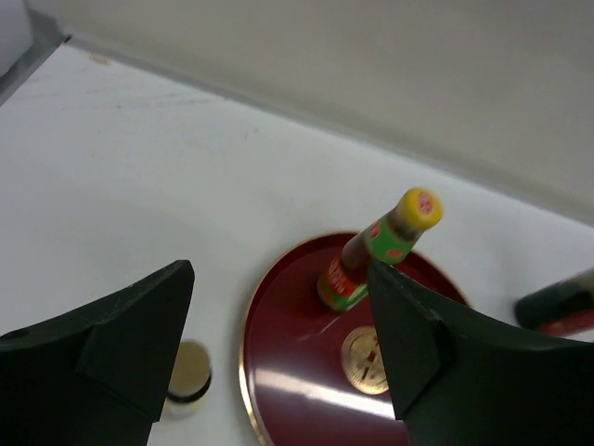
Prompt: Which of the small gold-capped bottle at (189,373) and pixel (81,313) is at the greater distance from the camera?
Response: the small gold-capped bottle at (189,373)

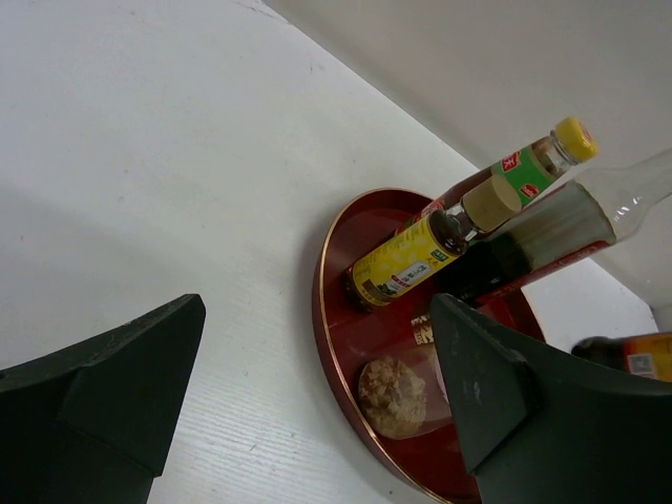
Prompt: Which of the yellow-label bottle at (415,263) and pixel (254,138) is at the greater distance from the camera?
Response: pixel (254,138)

